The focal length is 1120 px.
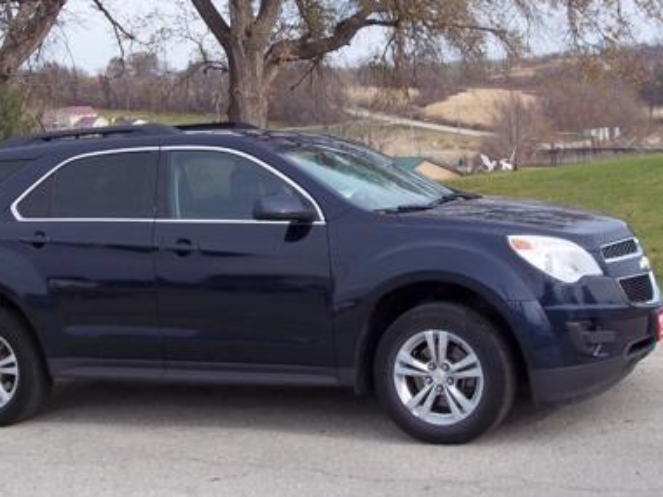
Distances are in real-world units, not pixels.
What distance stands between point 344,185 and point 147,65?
15.3 m

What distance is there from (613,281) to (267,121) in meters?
18.9

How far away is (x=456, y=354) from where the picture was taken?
6272 millimetres

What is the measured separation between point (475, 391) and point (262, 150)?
6.47ft

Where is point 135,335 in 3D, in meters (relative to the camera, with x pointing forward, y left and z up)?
(6.97, 1.21, -0.53)

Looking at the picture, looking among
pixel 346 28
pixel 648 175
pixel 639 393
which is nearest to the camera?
pixel 639 393

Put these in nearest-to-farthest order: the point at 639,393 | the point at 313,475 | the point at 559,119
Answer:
the point at 313,475 → the point at 639,393 → the point at 559,119

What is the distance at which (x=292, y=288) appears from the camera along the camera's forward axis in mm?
6531

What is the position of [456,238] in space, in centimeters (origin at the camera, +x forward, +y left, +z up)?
(624, -69, 6)

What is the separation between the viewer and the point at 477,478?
5.72 metres

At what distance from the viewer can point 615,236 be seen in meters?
6.54

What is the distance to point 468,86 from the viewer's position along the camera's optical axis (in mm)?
28937

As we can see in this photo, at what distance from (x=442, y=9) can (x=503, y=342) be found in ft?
59.4

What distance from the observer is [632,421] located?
653 centimetres

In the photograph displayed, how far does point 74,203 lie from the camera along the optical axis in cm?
731

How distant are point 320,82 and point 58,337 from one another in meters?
20.0

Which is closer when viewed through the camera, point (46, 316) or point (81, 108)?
point (46, 316)

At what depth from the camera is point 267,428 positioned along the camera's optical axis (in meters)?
6.91

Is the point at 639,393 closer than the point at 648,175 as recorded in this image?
Yes

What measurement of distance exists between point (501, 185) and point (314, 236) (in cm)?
2497

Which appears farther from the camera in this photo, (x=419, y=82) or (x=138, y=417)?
(x=419, y=82)

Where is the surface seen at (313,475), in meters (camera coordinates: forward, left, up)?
(5.96, 0.09, -1.18)

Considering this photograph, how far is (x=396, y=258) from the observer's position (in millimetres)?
6298
